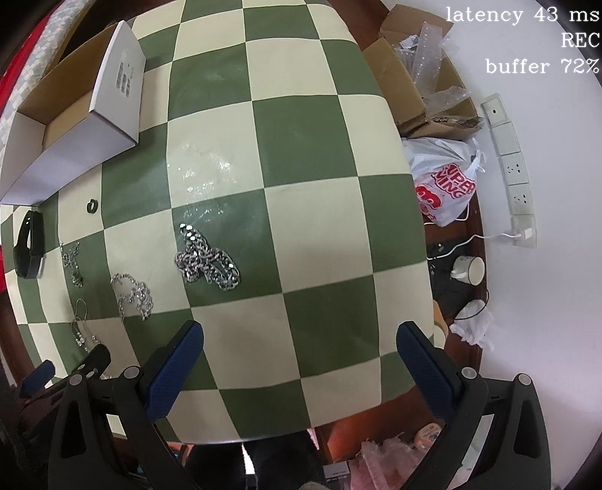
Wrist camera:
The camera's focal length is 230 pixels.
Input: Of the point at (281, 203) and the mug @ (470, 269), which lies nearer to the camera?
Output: The point at (281, 203)
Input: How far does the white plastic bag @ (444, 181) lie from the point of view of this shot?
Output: About 0.462 m
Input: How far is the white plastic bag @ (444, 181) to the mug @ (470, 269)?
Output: About 0.311 m
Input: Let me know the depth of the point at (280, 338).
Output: About 0.178 m
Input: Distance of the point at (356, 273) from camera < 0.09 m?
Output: No
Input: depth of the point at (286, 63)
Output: About 0.158 m
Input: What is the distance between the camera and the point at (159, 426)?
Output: About 0.171 m
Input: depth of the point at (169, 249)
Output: About 0.162 m
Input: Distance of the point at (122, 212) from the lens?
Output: About 0.153 m
